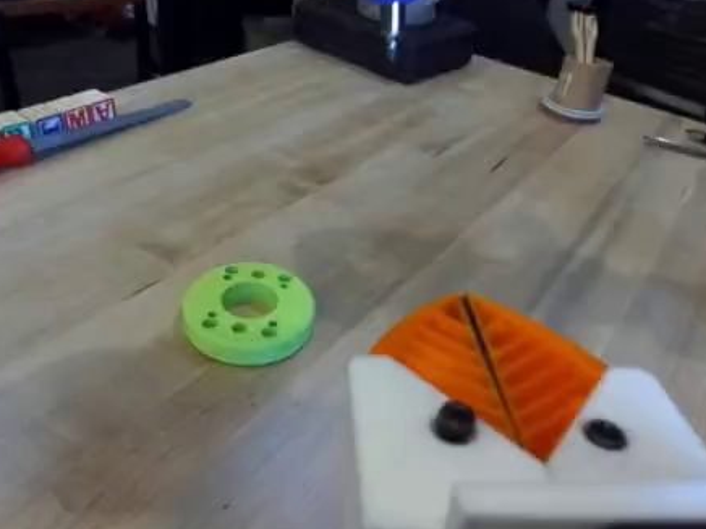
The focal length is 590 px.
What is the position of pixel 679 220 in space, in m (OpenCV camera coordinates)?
(0.319, -0.043, 0.595)

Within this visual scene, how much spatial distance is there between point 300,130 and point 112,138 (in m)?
0.20

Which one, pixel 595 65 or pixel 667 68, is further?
pixel 667 68

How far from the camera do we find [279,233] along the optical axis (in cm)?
49.6

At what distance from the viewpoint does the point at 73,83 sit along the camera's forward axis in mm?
2894

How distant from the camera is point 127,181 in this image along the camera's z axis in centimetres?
53.6

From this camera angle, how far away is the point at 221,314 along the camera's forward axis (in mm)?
381

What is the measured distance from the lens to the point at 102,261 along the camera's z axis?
0.44 m

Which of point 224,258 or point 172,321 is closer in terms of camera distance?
point 172,321

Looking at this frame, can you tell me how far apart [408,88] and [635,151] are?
29.4 centimetres

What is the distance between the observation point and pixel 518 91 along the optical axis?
853 millimetres

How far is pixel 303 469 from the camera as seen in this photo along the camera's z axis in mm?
319

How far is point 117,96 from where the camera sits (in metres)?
0.68

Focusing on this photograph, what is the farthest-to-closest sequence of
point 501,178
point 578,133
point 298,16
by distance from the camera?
point 298,16 → point 578,133 → point 501,178

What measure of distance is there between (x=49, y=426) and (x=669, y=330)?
431mm

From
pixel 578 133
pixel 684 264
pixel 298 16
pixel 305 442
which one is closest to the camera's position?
pixel 305 442

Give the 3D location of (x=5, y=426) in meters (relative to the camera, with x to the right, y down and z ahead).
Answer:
(-0.193, 0.090, 0.316)

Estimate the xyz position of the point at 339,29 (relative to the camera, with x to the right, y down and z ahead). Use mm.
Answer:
(-20, -333, 844)

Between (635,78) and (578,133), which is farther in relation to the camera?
(635,78)

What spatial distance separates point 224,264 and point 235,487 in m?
0.20

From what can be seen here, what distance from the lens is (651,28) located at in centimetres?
153.5

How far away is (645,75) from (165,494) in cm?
166.6

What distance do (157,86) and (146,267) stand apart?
1.203 feet
